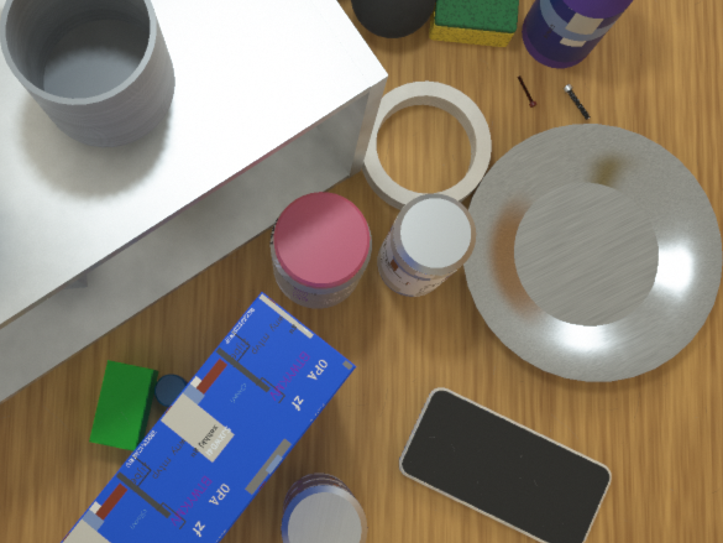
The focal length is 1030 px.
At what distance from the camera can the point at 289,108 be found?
0.56 meters

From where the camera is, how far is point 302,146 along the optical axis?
783 millimetres

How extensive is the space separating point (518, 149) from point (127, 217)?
34.6 centimetres

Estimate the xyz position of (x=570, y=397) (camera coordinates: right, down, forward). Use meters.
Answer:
(0.157, 0.095, 0.782)

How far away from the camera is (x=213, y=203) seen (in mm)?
772

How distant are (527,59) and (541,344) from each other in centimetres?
22.5

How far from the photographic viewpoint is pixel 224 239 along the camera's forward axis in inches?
30.27

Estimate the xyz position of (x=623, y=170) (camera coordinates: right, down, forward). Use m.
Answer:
(0.201, -0.078, 0.798)

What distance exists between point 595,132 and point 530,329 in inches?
6.24

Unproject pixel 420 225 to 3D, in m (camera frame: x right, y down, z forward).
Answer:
(0.038, -0.029, 0.655)

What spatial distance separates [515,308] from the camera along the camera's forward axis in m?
0.78

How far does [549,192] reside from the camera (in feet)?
2.62

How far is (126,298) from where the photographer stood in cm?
75.8

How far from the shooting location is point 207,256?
0.77 m

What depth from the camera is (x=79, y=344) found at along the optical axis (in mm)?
751

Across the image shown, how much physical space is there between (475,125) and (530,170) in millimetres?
55
